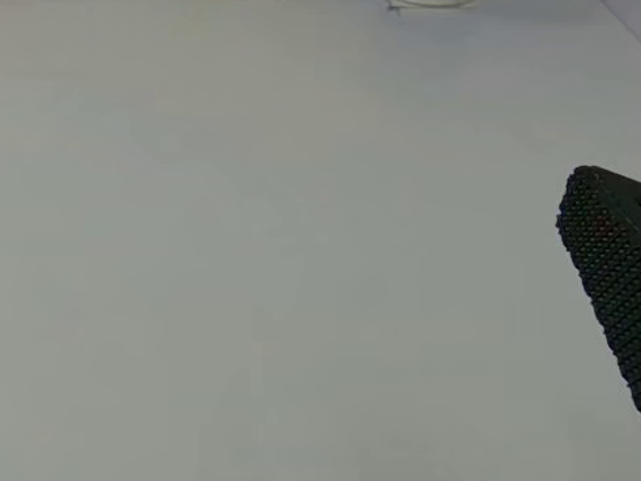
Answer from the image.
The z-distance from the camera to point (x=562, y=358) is 31.0cm.
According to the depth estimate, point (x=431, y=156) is 40.7cm from the camera.
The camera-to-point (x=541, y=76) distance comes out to 48.1cm.
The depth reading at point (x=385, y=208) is 37.2cm.
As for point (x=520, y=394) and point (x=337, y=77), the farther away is point (x=337, y=77).
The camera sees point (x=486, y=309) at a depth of 32.8cm.
